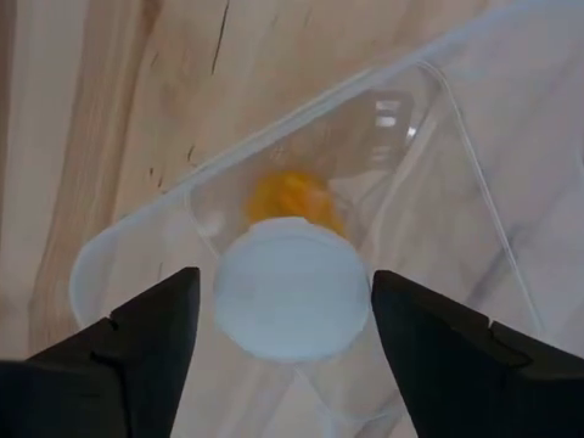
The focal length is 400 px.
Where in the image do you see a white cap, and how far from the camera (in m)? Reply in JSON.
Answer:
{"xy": [291, 292], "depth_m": 0.098}

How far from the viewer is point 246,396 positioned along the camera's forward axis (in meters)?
0.211

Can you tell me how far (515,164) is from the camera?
165 millimetres

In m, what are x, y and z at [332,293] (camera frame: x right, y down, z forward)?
(0.010, 0.018, 0.098)

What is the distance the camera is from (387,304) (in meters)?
0.099

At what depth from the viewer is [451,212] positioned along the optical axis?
0.566 ft

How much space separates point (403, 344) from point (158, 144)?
11.6 cm

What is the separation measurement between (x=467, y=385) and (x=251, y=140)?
0.374 ft

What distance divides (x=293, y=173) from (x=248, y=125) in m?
0.026

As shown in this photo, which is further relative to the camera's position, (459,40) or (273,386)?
(273,386)

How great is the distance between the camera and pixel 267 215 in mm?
159

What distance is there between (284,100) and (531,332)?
165 millimetres

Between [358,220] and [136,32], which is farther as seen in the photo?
[358,220]

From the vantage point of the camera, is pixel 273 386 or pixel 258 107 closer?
pixel 258 107

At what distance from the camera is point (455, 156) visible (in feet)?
0.533

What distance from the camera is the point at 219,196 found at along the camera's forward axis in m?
0.164

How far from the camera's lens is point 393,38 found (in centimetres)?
14.3

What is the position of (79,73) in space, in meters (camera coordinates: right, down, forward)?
(-0.080, -0.055, 0.142)
